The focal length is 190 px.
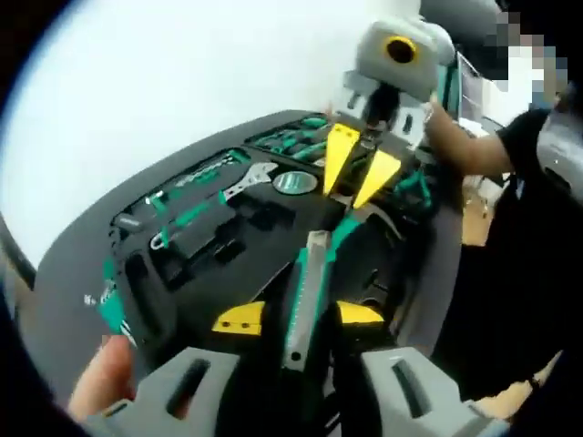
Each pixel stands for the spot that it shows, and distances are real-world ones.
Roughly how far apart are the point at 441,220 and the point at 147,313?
338 millimetres

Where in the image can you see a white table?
(137, 91)

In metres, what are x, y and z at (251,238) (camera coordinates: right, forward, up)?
(-0.042, 0.183, -0.020)

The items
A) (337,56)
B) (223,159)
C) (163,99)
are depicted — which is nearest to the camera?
(223,159)

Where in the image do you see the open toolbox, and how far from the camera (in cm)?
(210, 236), 17.7 cm

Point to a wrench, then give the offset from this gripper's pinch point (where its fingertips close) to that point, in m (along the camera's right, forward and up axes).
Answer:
(242, 183), offset (-0.067, 0.123, 0.097)

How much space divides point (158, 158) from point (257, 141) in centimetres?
33.4

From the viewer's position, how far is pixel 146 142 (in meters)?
0.391

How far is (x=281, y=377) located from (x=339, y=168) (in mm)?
131

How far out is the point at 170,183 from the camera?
26.7 centimetres

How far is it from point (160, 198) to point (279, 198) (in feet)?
0.615

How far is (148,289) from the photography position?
0.128m

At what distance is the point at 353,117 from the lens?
5.24 inches

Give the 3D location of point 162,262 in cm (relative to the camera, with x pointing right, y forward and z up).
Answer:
(-13.1, 15.4, -4.4)

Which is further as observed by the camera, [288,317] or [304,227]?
[304,227]

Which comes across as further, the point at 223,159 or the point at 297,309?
the point at 223,159

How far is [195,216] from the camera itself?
0.653 ft

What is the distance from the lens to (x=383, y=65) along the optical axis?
0.378 ft

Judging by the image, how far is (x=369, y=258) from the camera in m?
0.155

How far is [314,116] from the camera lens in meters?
0.489
